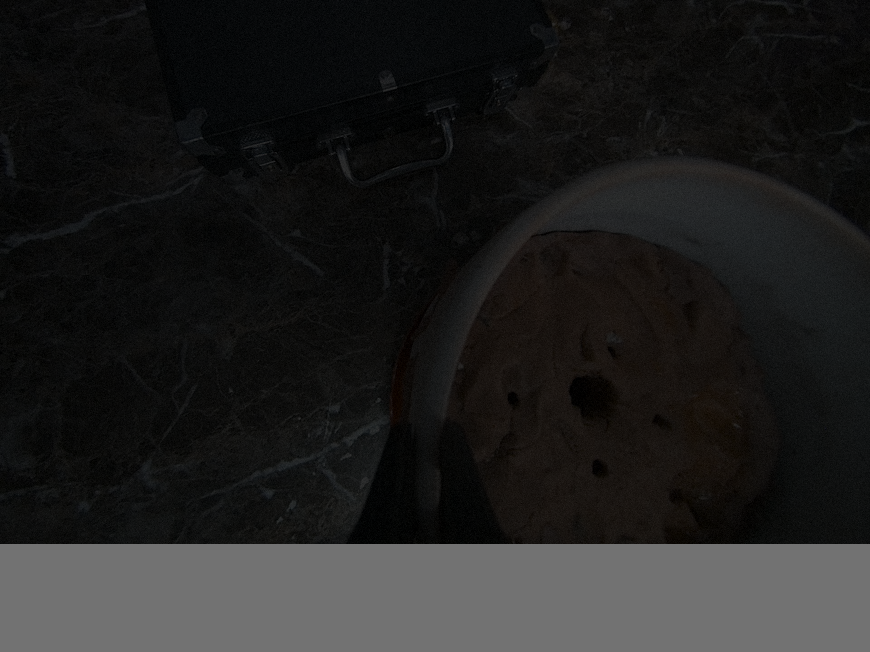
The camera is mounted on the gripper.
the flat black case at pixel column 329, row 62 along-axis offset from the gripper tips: 201 millimeters
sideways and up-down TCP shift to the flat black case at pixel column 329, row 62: Left: 72 millimeters, then up: 111 millimeters
